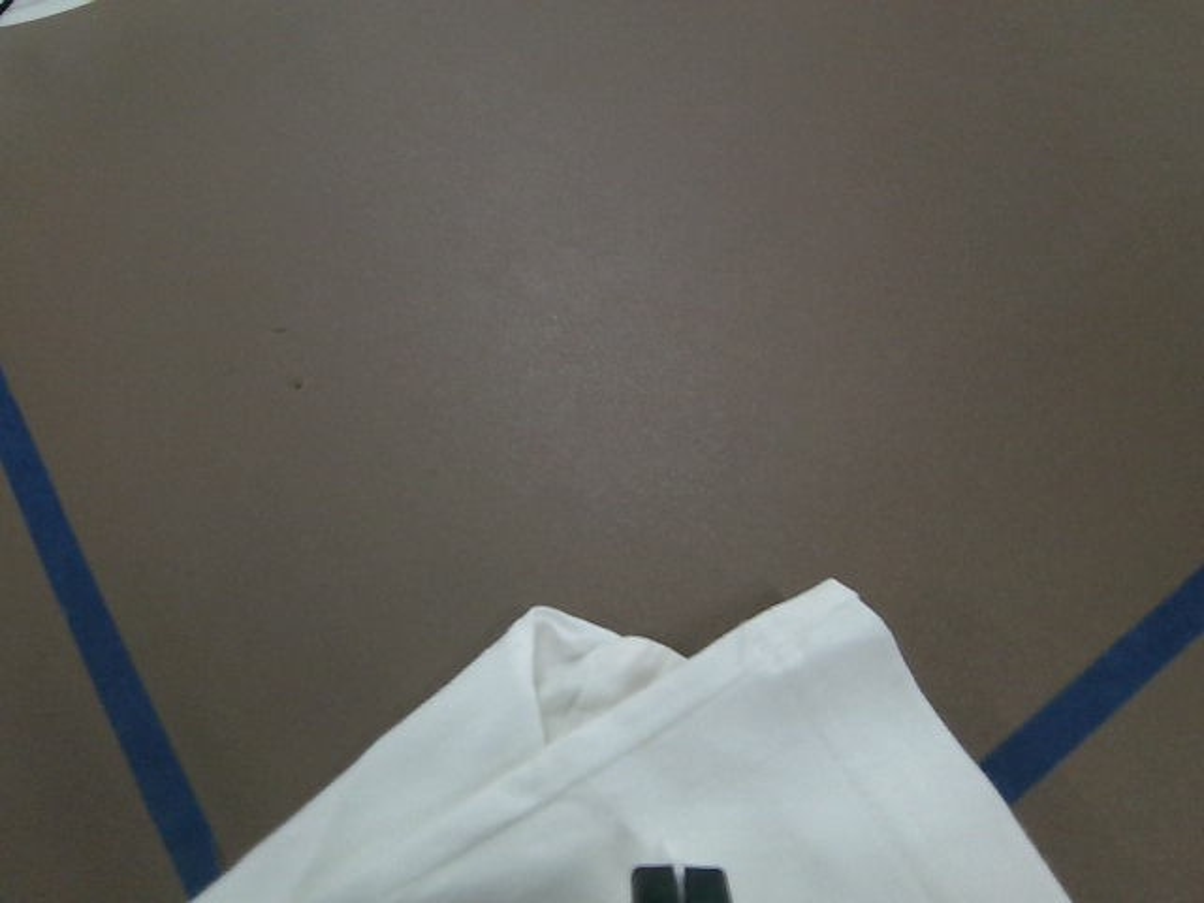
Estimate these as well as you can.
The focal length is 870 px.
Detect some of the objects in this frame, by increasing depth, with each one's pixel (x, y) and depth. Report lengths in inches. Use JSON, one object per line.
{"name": "blue tape strip", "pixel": [1033, 751], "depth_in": 7.3}
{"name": "white cloth", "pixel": [796, 755], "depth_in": 7.3}
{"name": "blue tape strip", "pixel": [166, 792], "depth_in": 7.8}

